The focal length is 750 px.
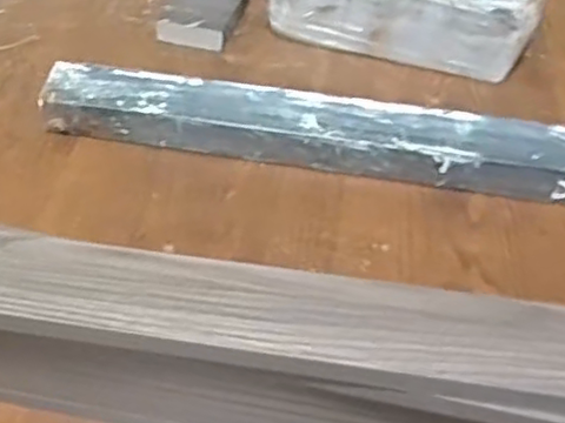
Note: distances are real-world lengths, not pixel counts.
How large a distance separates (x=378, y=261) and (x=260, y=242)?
88 mm

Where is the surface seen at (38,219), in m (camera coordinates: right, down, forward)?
(-0.192, 0.006, 0.565)

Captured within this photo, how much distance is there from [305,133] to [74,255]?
0.292m

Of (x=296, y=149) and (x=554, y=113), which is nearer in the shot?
(x=296, y=149)

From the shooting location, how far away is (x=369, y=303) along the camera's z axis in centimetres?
36.5

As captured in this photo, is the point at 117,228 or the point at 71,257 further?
the point at 117,228

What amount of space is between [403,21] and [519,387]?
44.8 centimetres

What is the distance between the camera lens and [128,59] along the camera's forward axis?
0.722 meters

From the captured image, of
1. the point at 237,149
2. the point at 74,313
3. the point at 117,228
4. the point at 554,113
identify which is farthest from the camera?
the point at 554,113

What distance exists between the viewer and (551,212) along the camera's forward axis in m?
0.637

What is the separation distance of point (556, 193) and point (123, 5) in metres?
0.466

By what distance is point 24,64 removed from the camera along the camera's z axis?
70.9 cm

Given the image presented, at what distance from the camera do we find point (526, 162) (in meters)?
0.621

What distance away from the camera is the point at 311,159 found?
629 mm

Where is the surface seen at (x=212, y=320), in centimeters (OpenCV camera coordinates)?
(-3.4, 5.2, 35.3)

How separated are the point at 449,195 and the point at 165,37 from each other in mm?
313

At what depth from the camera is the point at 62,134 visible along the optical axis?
636mm

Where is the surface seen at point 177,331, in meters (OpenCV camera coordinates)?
(-0.050, 0.057, 0.349)

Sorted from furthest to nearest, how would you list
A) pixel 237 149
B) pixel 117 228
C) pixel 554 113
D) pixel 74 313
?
pixel 554 113, pixel 237 149, pixel 117 228, pixel 74 313

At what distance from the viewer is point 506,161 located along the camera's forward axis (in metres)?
0.622

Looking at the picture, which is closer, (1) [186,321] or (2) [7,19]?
(1) [186,321]

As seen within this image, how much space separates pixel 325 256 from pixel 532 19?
302 millimetres

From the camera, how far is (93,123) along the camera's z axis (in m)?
0.623
